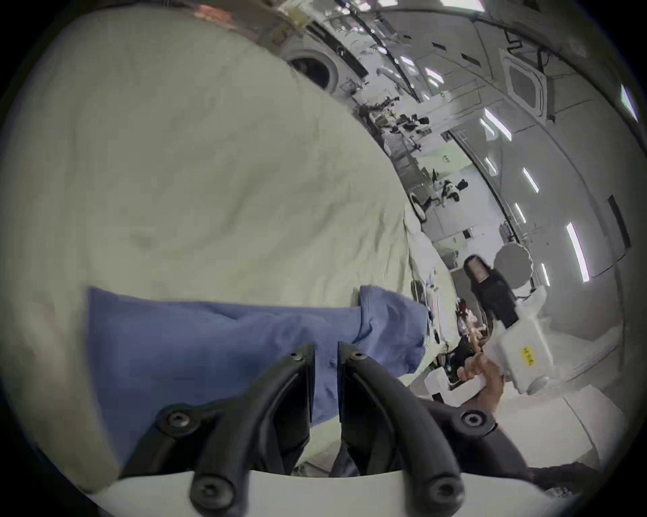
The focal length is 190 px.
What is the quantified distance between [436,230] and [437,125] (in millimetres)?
4009

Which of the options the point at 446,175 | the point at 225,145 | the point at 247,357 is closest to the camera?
the point at 247,357

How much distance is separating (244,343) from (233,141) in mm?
232

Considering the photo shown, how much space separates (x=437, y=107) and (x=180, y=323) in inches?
294.55

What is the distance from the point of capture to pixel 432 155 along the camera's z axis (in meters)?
4.339

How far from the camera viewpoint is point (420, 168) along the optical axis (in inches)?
173.39

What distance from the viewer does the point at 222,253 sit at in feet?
0.520

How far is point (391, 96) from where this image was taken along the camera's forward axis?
470.9 cm

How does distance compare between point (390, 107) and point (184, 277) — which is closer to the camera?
point (184, 277)

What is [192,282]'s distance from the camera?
0.130 meters

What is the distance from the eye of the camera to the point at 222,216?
0.169m

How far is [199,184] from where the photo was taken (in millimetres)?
155

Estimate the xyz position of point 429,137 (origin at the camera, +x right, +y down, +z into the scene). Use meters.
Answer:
(3.734, -4.293, 5.240)

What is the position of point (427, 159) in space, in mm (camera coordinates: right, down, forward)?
(2898, -2784, 4387)

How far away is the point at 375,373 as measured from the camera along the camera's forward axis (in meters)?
0.071

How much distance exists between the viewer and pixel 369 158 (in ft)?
2.151

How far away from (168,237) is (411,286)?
0.548 metres

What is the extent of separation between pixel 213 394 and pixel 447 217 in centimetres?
537.1

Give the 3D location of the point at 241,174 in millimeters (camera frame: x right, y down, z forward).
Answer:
(-96, -99, 199)

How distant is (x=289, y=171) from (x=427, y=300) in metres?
0.569

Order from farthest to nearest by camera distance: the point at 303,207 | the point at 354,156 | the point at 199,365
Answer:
1. the point at 354,156
2. the point at 303,207
3. the point at 199,365

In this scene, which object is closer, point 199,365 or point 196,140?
point 199,365

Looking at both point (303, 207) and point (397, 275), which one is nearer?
point (303, 207)
